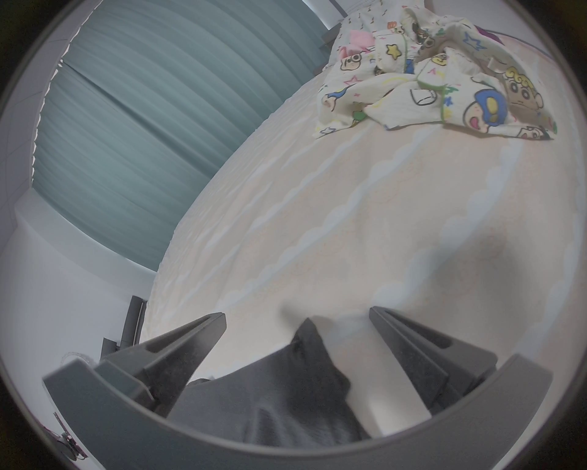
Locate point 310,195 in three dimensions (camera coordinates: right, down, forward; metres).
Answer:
(0.018, -0.043, 0.167)

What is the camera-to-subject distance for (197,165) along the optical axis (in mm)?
1207

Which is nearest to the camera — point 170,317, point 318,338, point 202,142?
point 318,338

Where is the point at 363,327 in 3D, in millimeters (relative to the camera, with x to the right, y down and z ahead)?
(40, 52, 78)

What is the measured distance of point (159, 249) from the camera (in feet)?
5.446

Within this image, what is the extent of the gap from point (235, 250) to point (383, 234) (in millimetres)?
188

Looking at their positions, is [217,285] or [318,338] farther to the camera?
[217,285]

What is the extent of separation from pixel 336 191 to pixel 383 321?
0.114 metres

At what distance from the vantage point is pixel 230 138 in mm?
1150

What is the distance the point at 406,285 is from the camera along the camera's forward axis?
0.074m

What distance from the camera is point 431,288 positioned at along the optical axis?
0.210ft

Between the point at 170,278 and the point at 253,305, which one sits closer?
the point at 253,305

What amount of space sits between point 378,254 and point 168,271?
739 mm

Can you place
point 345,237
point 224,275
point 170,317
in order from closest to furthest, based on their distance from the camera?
point 345,237 < point 224,275 < point 170,317

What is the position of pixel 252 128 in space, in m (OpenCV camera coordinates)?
(-0.334, -0.883, 1.148)

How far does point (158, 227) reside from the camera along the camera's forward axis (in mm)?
1481

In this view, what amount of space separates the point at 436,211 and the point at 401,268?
4.4 cm

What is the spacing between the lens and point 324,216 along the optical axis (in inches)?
5.46

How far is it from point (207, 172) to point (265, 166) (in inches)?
50.55

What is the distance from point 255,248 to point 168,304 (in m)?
0.382

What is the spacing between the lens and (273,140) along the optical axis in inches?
15.79

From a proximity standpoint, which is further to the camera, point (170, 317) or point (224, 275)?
point (170, 317)

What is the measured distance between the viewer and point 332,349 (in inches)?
3.22
